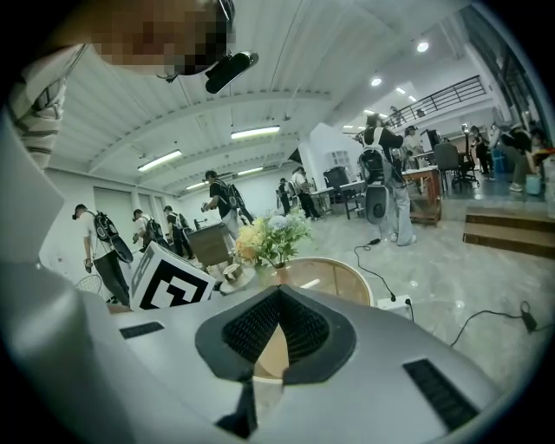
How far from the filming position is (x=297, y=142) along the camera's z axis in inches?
165.54

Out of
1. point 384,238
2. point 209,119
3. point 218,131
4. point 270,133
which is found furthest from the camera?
point 270,133

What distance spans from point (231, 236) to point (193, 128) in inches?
96.05

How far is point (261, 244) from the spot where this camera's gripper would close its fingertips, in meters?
0.250

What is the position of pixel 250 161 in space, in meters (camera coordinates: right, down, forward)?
(-1.058, -2.284, 4.710)

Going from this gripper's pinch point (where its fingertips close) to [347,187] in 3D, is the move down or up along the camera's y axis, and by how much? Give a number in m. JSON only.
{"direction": "up", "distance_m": 0.747}

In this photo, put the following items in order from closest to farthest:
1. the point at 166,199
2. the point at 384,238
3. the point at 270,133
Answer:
the point at 384,238
the point at 270,133
the point at 166,199

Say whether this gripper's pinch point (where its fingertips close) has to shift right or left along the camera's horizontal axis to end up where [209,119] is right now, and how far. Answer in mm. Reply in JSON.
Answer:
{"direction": "left", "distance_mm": 1381}

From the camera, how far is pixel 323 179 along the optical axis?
3.851m

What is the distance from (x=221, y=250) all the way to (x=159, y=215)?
14.196ft

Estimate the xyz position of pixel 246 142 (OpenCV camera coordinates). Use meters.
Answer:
(-0.933, -2.362, 3.542)

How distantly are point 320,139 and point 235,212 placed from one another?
14.473 feet

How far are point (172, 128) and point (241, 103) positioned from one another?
148.0cm

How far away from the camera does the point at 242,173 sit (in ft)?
15.420

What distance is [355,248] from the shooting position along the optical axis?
1474mm

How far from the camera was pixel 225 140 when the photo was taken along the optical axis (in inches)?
123.67

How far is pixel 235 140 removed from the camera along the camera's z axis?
334.1 centimetres

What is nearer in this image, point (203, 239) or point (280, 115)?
point (203, 239)

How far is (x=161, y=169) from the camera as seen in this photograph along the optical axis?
9.734ft

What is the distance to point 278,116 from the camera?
2.742 metres

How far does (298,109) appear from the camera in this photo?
259.5 cm

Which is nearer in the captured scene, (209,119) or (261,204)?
(209,119)

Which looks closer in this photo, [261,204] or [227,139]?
[227,139]

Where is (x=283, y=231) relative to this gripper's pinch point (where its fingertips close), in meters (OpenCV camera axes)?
(0.023, -0.021, 0.298)

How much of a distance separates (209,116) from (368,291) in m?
3.291

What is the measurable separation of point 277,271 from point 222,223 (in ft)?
5.940

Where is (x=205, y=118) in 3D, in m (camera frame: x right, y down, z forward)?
(-1.447, -2.053, 2.020)
